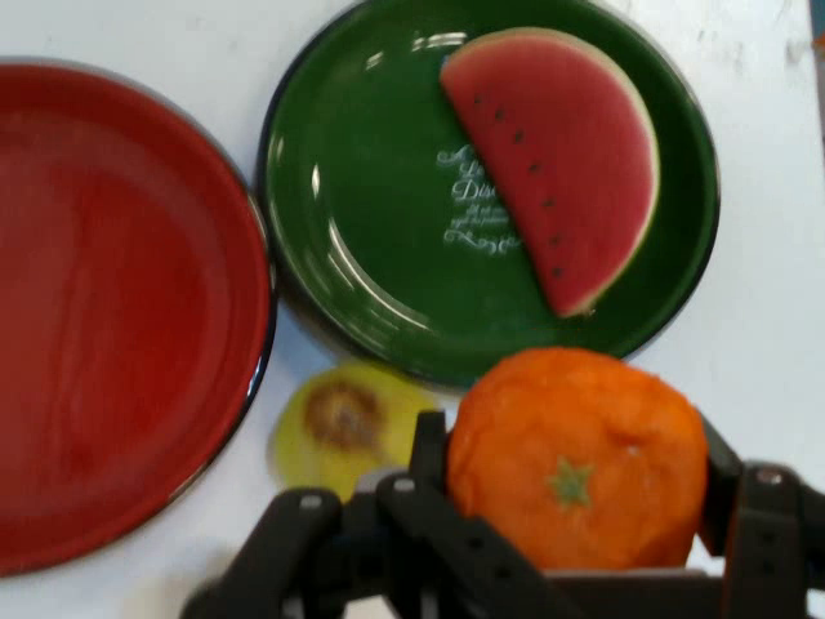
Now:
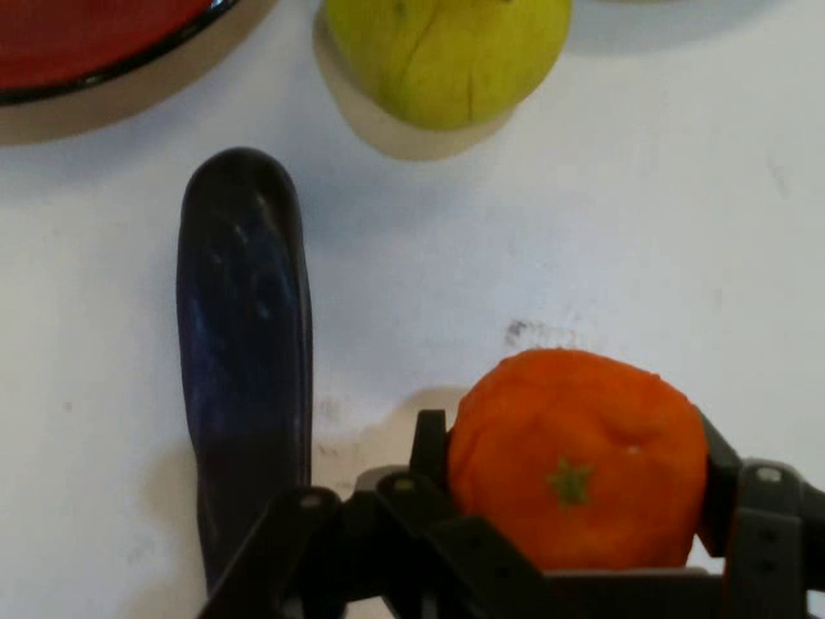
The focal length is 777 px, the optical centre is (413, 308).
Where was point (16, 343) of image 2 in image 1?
out of view
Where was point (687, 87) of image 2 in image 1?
hidden
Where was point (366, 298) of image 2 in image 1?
out of view
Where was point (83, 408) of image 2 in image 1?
out of view
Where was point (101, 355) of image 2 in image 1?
out of view
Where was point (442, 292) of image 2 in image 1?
out of view
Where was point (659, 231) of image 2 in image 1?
hidden
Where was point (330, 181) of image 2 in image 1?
hidden
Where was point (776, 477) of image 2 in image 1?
on the gripper
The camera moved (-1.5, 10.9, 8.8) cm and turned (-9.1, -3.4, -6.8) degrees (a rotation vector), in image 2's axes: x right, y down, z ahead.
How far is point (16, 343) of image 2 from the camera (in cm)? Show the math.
In image 1: out of view, so can't triangulate
Depth by eye ≈ 27.0 cm
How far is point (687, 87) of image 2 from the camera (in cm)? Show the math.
In image 1: hidden, so can't triangulate
Depth by eye ≈ 28.5 cm
